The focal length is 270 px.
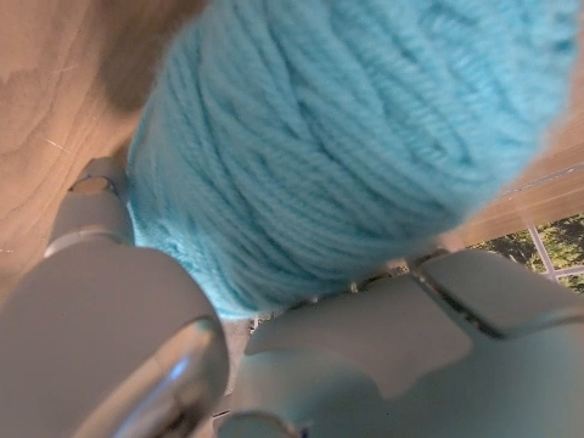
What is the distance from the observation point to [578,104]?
0.206m

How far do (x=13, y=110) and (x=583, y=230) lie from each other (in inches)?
28.42

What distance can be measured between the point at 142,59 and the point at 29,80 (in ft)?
0.168

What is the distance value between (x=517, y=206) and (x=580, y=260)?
20.6cm

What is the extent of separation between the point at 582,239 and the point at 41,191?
0.729m

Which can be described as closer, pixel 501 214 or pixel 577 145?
pixel 577 145

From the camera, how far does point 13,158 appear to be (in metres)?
0.157

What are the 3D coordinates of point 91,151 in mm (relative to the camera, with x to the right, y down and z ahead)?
(-120, -37, 160)

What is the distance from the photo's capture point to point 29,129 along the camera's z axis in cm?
14.0

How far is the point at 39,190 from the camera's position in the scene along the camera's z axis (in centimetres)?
18.5

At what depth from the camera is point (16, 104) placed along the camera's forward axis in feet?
0.415

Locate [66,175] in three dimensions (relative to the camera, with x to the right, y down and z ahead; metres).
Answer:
(-0.148, -0.026, 0.175)

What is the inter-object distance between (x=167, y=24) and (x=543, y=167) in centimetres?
35.9

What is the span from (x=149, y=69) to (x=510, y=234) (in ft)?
2.122

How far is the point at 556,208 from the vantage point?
426 mm

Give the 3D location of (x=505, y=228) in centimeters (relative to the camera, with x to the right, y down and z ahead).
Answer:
(37.8, 1.6, 49.0)

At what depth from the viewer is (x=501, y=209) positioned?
1.290 feet

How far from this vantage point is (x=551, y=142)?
248 mm

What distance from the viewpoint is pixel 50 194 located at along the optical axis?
190 mm
